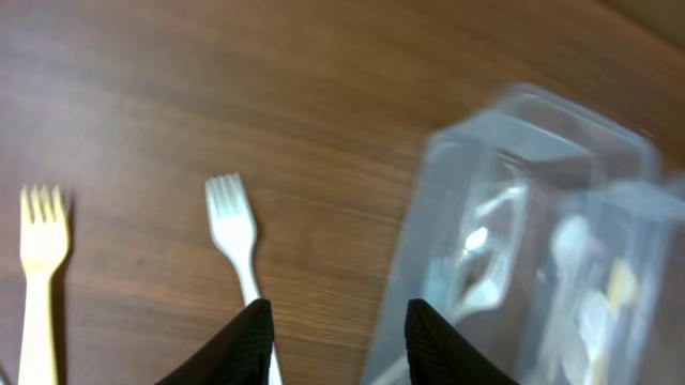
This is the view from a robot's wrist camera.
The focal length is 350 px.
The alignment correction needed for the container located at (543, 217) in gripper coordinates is 193 mm right and 95 mm down.
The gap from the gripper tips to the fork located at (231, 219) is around 183 mm.
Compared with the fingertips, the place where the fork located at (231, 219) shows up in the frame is higher.
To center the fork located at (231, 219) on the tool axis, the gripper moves 82 mm left and 59 mm down.
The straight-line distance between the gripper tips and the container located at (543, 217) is 307 mm.
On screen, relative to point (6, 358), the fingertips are higher.
